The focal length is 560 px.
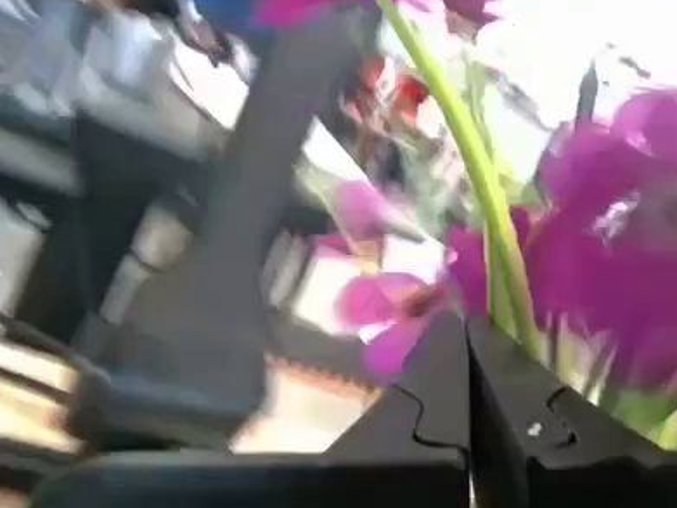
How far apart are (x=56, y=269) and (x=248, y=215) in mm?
392

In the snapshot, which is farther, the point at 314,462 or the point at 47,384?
the point at 47,384

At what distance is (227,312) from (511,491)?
0.236 meters

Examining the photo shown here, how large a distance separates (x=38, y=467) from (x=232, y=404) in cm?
12.4

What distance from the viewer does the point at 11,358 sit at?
15.70 inches

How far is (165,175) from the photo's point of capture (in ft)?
2.030

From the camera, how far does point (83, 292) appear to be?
62.6 centimetres

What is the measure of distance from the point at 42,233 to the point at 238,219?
15.02 inches

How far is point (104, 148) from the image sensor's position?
1.957ft

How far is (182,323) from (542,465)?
24.5cm

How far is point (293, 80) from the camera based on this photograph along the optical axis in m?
0.314

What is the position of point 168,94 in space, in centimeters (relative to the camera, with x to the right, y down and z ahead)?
(-19.4, -18.5, 66.7)

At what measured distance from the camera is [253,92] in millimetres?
306

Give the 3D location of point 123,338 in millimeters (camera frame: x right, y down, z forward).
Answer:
(-98, 39, 271)

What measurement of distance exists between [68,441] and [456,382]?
0.347 m

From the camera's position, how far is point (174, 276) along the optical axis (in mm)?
283

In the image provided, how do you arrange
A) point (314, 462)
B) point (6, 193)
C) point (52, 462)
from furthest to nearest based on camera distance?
point (6, 193), point (52, 462), point (314, 462)

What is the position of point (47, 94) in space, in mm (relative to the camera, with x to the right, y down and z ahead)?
(-316, -176, 646)

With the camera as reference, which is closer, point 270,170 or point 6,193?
point 270,170

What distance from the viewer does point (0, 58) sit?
0.696 meters

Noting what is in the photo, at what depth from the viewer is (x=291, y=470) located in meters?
0.034

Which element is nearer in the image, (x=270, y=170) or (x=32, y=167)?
(x=270, y=170)

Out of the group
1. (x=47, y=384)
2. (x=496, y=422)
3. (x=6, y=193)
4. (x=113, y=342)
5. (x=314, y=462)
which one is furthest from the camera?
(x=6, y=193)
